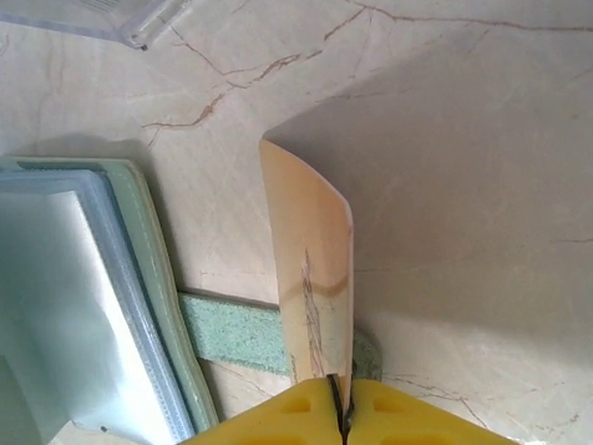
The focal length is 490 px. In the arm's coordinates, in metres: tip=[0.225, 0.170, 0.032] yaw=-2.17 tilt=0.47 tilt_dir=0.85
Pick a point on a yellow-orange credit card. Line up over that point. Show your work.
Yellow-orange credit card: at (312, 277)
Spot straight below the gripper: (394, 332)
Error right in the image: about -0.017 m
Error up in the image: about 0.015 m
Image right, in the arm's axes = (cos(yaw), sin(yaw)) = (cos(-2.17), sin(-2.17)) = (-0.564, -0.826)
Image up, in the arm's axes = (-sin(yaw), cos(yaw)) = (0.826, -0.564)
Move = error right * image right + error up * image up = -0.017 * (-0.564, -0.826) + 0.015 * (0.826, -0.564) = (0.022, 0.006) m
Target = tip + move = (0.225, 0.170) + (0.022, 0.006) = (0.247, 0.176) m
Distance to move = sqrt(0.022^2 + 0.006^2) = 0.023 m
Lined up already (within 0.02 m)? 0.023 >= 0.02, so no
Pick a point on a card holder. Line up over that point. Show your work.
Card holder: at (70, 283)
Spot straight below the gripper: (394, 332)
Error right in the image: about -0.098 m
Error up in the image: about -0.004 m
Image right, in the arm's axes = (cos(yaw), sin(yaw)) = (cos(-2.17), sin(-2.17)) = (-0.564, -0.826)
Image up, in the arm's axes = (-sin(yaw), cos(yaw)) = (0.826, -0.564)
Move = error right * image right + error up * image up = -0.098 * (-0.564, -0.826) + (-0.004) * (0.826, -0.564) = (0.052, 0.083) m
Target = tip + move = (0.225, 0.170) + (0.052, 0.083) = (0.277, 0.253) m
Distance to move = sqrt(0.052^2 + 0.083^2) = 0.098 m
Lined up already (within 0.02 m)? 0.098 >= 0.02, so no
